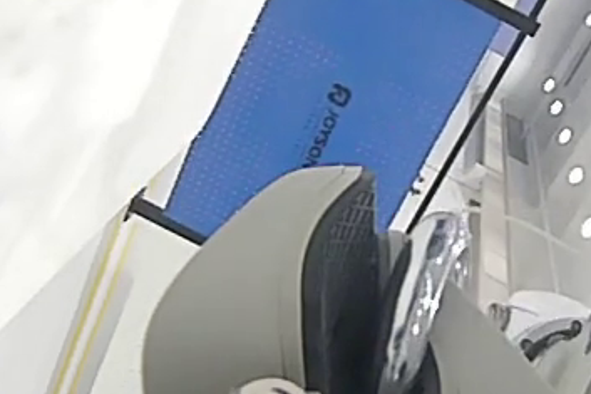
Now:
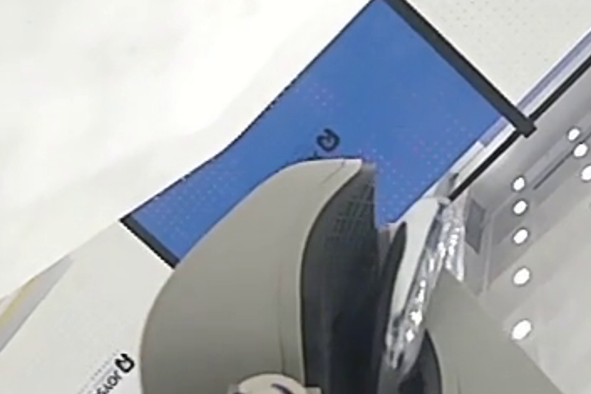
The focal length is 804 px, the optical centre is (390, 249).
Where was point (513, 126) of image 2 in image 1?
[516, 29]
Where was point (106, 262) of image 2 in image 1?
[166, 271]
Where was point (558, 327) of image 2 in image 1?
out of view
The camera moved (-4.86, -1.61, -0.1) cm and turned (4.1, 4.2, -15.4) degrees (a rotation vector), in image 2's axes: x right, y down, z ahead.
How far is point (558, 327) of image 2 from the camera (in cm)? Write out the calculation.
Same point in image 1: out of view, so can't triangulate
Depth: about 1269.5 cm
